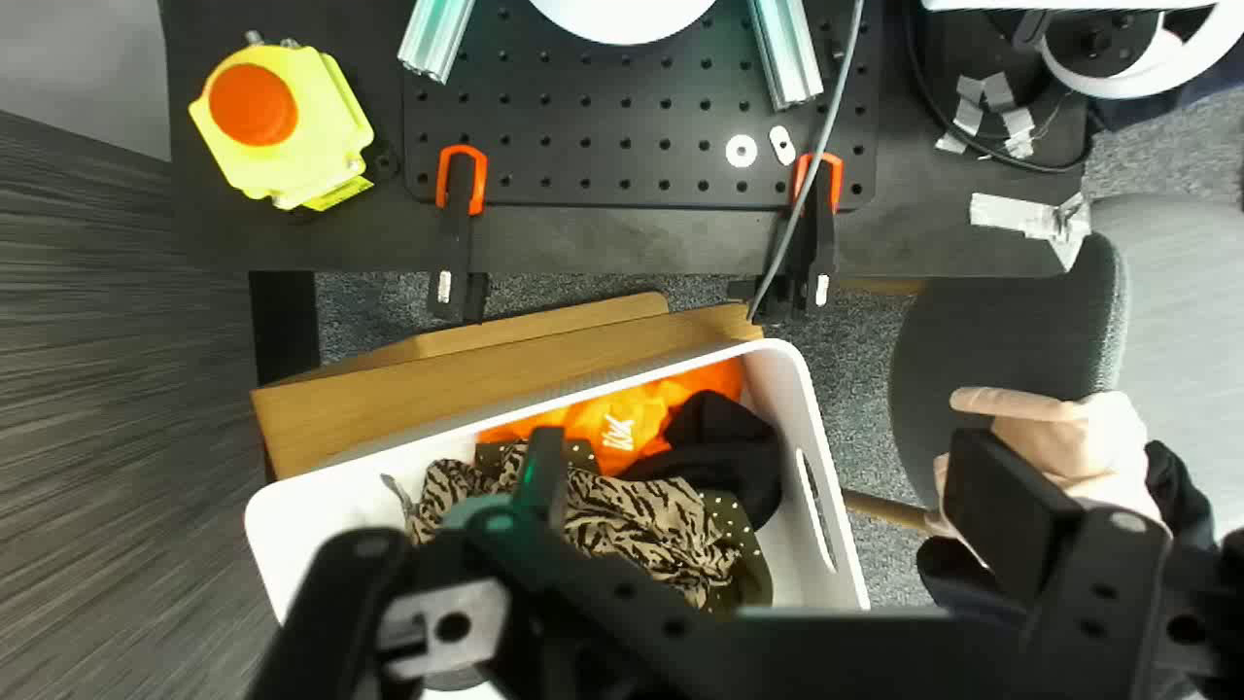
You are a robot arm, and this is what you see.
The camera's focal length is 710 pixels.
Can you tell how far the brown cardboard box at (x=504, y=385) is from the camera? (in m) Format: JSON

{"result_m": 0.590}

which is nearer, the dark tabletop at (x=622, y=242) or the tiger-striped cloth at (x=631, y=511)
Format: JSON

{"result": "dark tabletop"}

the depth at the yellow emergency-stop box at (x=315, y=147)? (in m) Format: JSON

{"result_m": 0.408}

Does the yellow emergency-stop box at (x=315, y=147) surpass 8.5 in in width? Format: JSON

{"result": false}

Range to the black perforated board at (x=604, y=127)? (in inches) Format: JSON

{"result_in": 18.2}

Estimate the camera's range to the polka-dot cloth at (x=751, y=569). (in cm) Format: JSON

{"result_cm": 56.4}

